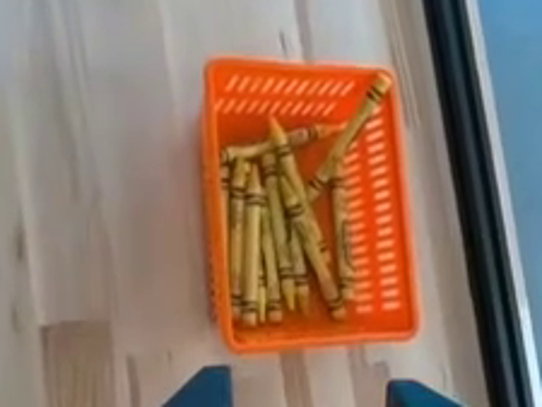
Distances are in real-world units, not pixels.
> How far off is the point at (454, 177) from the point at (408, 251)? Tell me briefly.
Looks like 0.109m.
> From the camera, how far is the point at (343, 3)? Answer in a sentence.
It's roughly 0.517m from the lens.
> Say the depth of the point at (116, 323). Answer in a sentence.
It's 0.420m away.
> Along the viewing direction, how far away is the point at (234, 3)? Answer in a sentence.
I'd say 0.486m.
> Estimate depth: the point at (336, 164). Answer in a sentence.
Its depth is about 0.462m.
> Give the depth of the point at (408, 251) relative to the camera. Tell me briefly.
Approximately 0.435m.
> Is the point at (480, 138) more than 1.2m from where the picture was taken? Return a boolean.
false
